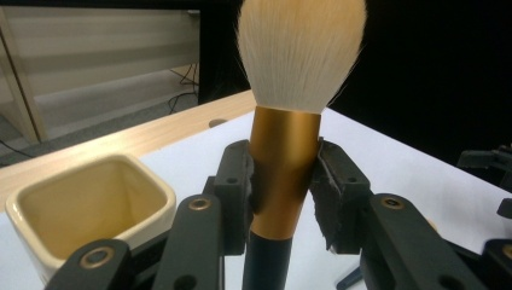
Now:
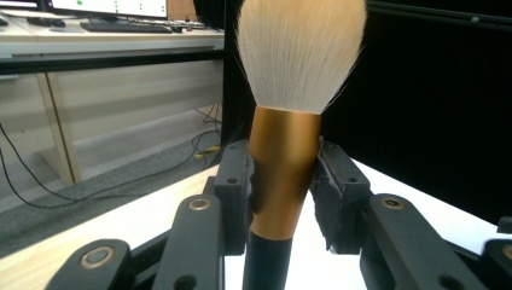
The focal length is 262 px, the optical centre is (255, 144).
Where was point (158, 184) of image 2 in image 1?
hidden
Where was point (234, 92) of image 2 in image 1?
[212, 48]
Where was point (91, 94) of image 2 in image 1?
[52, 44]
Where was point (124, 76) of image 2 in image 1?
[90, 26]
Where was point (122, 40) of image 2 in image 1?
out of view
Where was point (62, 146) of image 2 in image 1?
[22, 101]
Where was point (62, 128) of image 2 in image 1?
[20, 81]
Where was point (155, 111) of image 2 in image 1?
[126, 68]
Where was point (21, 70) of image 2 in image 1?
out of view
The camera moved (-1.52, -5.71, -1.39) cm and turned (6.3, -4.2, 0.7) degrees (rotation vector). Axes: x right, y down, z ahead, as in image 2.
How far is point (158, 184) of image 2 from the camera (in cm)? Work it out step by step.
In image 1: hidden, so can't triangulate
Depth by eye ≈ 146.1 cm
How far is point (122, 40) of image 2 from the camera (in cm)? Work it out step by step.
In image 1: out of view, so can't triangulate
Depth by eye ≈ 119.9 cm
